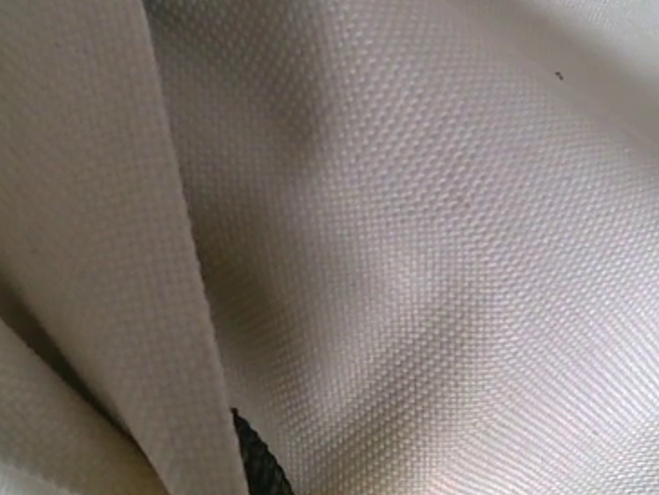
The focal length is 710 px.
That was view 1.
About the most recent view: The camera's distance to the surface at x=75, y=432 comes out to 7.0 centimetres.
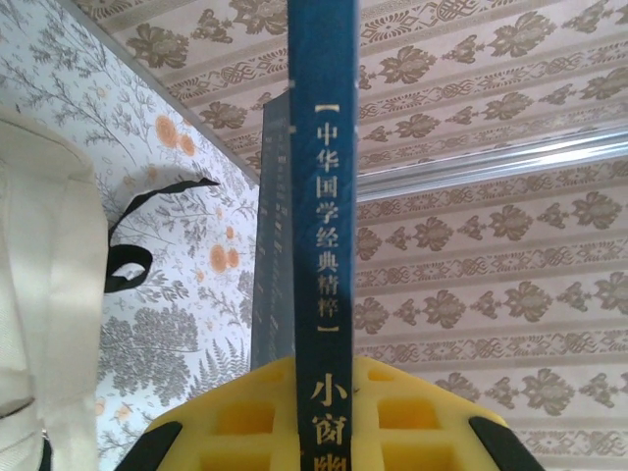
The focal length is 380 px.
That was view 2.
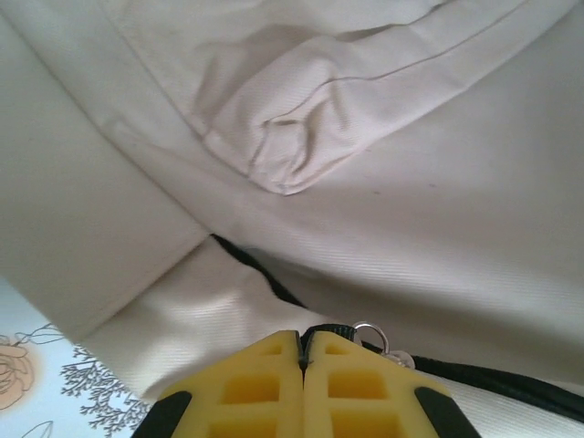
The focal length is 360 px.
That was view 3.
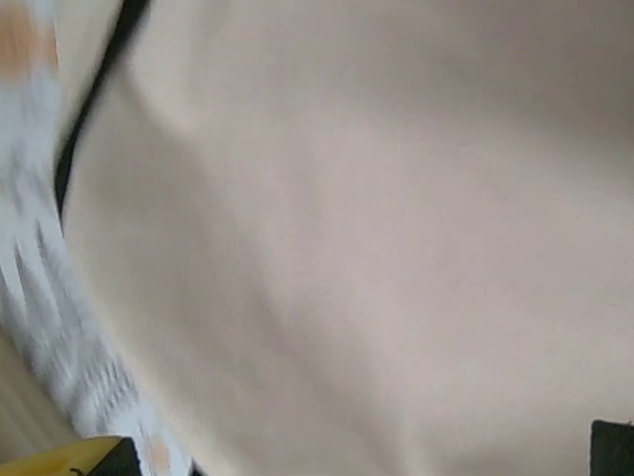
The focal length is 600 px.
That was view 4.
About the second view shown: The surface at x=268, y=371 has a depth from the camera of 8.2 centimetres.
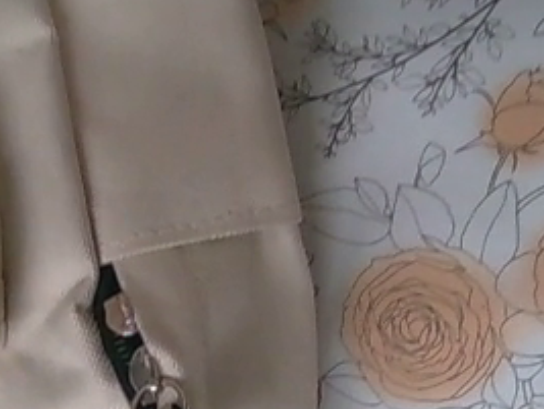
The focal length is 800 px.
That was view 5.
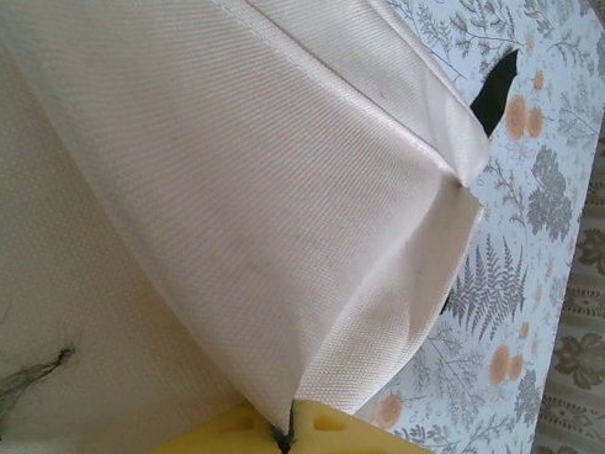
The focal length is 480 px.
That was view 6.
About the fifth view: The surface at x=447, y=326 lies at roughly 20.0 centimetres from the camera.
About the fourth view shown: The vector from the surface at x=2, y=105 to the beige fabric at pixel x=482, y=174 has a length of 24.5 centimetres.
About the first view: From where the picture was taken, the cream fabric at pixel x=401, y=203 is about 9.0 centimetres away.
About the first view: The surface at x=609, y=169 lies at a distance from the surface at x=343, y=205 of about 3.8 centimetres.
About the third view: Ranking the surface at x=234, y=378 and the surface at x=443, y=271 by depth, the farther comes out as the surface at x=443, y=271.
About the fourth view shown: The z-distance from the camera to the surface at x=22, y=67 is 29.6 centimetres.
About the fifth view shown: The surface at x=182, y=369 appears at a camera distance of 16.2 centimetres.
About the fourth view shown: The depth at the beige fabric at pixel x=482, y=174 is 18.2 centimetres.
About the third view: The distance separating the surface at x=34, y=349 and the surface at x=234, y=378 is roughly 11.4 centimetres.
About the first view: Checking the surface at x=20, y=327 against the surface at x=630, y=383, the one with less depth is the surface at x=20, y=327.
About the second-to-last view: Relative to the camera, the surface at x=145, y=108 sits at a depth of 17.9 centimetres.
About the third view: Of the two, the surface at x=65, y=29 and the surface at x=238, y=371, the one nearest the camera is the surface at x=238, y=371.
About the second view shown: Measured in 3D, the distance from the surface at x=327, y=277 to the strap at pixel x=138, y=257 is 35.0 centimetres.
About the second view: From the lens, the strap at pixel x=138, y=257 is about 36.5 centimetres away.
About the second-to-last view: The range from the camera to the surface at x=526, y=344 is 19.4 centimetres.
